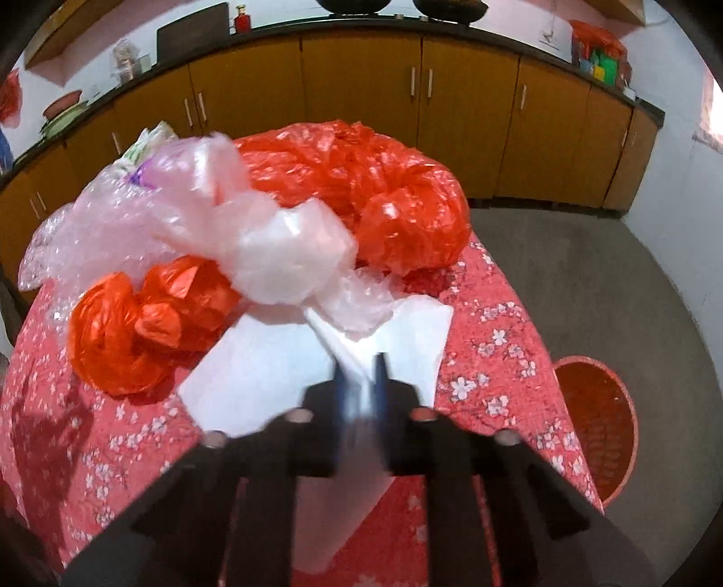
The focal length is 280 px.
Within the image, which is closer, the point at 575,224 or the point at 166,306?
the point at 166,306

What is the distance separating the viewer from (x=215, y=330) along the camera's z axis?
129 mm

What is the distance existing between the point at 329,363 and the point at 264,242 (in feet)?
0.188

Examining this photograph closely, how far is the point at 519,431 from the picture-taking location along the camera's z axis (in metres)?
0.105

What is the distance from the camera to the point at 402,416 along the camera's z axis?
0.262 ft

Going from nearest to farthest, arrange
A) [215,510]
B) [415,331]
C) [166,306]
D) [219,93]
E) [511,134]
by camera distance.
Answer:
[215,510] < [166,306] < [415,331] < [219,93] < [511,134]

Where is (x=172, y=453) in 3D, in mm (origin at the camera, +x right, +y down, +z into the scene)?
(-93, 79, 98)

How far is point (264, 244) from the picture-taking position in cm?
10.2

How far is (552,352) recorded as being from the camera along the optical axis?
659 millimetres

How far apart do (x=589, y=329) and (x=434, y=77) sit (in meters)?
0.986

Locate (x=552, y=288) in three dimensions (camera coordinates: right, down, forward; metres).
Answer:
(0.684, -0.020, 0.814)

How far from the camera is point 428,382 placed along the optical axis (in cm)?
11.9

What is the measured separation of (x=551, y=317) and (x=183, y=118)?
1410 millimetres

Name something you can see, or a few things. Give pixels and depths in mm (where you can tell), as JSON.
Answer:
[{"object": "pale pink plastic bag", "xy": [280, 257], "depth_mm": 106}, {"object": "white paper sheet", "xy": [266, 361], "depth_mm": 114}, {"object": "orange basket", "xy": [596, 415]}]

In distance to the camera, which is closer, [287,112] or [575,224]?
[287,112]

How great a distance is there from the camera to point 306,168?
12.4 centimetres

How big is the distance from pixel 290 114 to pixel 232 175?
88.1cm

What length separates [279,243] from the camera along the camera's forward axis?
10.3 centimetres
